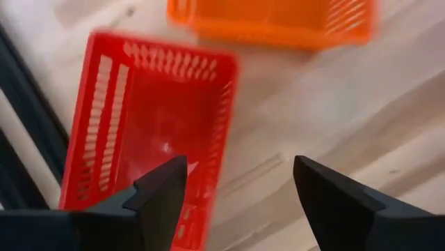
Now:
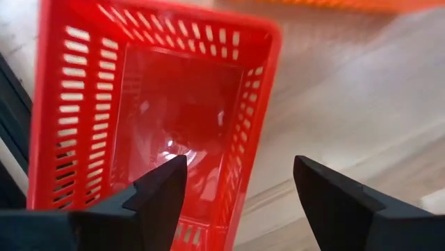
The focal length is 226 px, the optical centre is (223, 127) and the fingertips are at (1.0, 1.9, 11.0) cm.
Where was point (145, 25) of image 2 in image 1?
[150, 57]
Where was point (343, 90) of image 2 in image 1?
[287, 102]
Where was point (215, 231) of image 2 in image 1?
[201, 212]
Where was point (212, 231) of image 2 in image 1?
[198, 212]
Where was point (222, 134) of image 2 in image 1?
[202, 138]
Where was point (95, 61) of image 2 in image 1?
[112, 83]
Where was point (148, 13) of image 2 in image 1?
[155, 50]
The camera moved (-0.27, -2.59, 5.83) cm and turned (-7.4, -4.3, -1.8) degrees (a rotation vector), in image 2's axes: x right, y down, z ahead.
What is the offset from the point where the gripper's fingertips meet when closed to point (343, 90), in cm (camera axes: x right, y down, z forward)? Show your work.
Same point in image 1: (287, 102)
Lens distortion: small
Without the rotation = (287, 102) rotated by (7.4, 4.3, 1.8) degrees = (309, 73)
Parallax in x = 309 - 343 = -34 px
Pixels from centre = 309 - 223 = 86 px
Depth = (focal length × move right - pixels from centre × move ahead) / parallax = (226 × (-0.27) - 86 × 5.83) / (-34) = (-61.02 - 501.38) / (-34) = -562.4 / (-34) = 16.5 cm
Right of the camera = (x - centre x) × depth / focal length = (343 - 223) × 16.5 / 226 = 8.8 cm
Down from the camera = (y - centre y) × depth / focal length = (90 - 127) × 16.5 / 226 = -2.7 cm
Offset = (right, down, depth) - fingertips = (8.8, -2.7, 16.5) - (1.0, 1.9, 11.0) = (7.8, -4.6, 5.5) cm
Between the fingers? no
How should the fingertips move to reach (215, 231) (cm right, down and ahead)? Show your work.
Same point in image 1: (201, 212)
Lens distortion: small
Without the rotation = (201, 212) rotated by (7.4, 4.3, 1.8) degrees = (216, 179)
Parallax in y = 179 - 231 = -52 px
Pixels from centre = 179 - 127 = 52 px
Depth = (focal length × move down - pixels from centre × move ahead) / parallax = (226 × (-2.59) - 52 × 5.83) / (-52) = (-585.34 - 303.16) / (-52) = -888.5 / (-52) = 17.1 cm
Right of the camera = (x - centre x) × depth / focal length = (215 - 223) × 17.1 / 226 = -0.6 cm
Down from the camera = (y - centre y) × depth / focal length = (231 - 127) × 17.1 / 226 = 7.9 cm
Offset = (right, down, depth) - fingertips = (-0.6, 7.9, 17.1) - (1.0, 1.9, 11.0) = (-1.6, 6.0, 6.1) cm
Between the fingers? no
